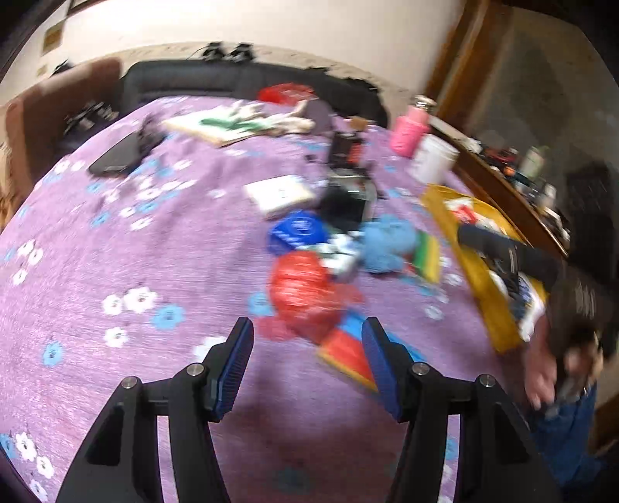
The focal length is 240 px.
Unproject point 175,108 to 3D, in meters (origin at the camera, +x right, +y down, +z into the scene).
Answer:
(-0.324, -0.370, 0.423)

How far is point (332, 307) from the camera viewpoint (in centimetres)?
15.4

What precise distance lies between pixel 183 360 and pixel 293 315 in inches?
3.16

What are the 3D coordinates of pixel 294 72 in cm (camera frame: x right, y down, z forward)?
(-8.8, -119.2, 116.0)

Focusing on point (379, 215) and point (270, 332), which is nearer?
point (270, 332)

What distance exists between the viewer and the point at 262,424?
11.7 centimetres

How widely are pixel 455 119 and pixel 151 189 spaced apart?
5.653ft

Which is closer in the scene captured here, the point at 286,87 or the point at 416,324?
the point at 416,324

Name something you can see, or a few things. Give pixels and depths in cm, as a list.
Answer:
- purple flowered cloth (163, 240): 18.5 cm
- striped sponge pack (428, 255): 25.6 cm
- red crinkly bag (300, 294): 15.6 cm
- blue fluffy cloth (389, 242): 21.1 cm
- yellow-rimmed box (474, 271): 26.3 cm

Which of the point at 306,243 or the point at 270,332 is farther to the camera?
the point at 306,243

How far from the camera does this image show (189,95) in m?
1.02

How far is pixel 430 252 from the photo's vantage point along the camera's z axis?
26.2 cm

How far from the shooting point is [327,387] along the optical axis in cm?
14.5

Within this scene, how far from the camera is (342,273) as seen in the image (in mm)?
192

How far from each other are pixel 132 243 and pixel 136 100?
1.51 m

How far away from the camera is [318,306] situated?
15.2cm

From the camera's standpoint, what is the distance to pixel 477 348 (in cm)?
20.1

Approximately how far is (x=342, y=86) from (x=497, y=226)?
4.545 feet
